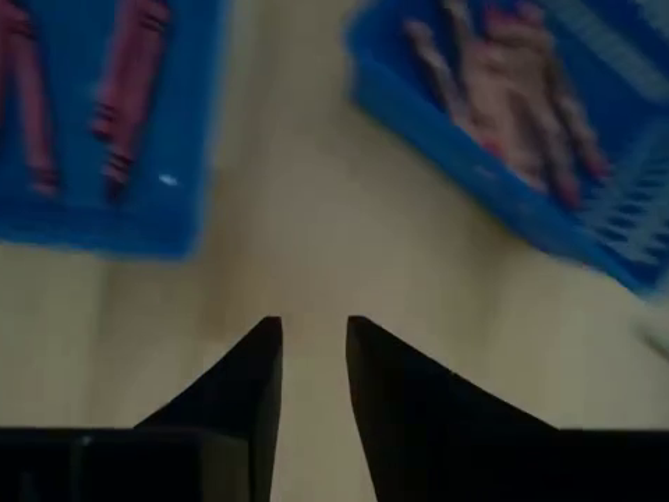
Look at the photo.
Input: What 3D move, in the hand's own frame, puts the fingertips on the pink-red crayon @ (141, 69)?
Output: 6.7 cm left / 6.2 cm up / 11.1 cm forward
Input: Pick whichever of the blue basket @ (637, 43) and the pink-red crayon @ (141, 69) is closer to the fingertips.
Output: the pink-red crayon
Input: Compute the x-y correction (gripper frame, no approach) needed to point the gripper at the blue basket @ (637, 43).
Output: 15.0 cm right / 7.3 cm up
